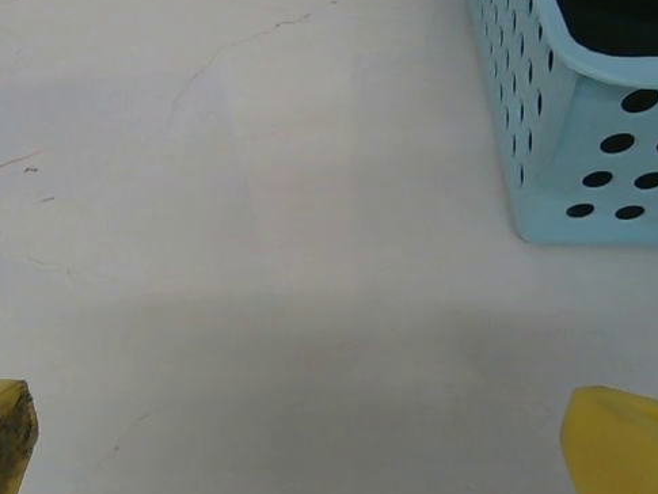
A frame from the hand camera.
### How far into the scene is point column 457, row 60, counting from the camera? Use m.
0.263

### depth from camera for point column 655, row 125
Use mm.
140

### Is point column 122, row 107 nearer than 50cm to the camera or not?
Yep.

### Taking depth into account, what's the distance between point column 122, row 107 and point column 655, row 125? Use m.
0.222

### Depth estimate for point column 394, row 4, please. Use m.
0.297

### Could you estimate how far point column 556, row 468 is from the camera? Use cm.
15.3

